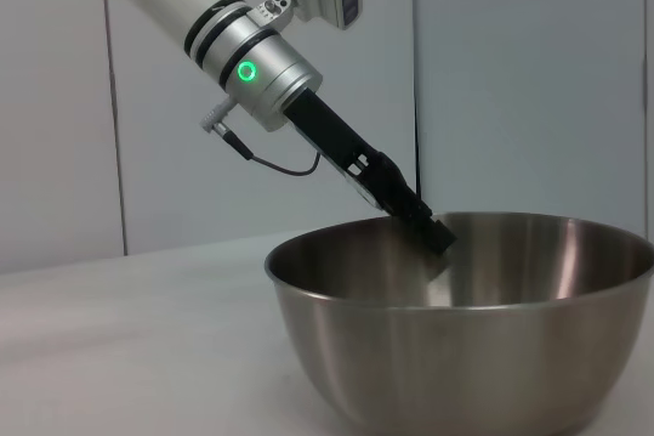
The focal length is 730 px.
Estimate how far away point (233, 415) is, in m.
0.43
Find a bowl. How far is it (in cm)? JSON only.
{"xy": [496, 343], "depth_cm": 33.0}
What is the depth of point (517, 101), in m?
0.87
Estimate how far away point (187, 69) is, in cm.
86.8
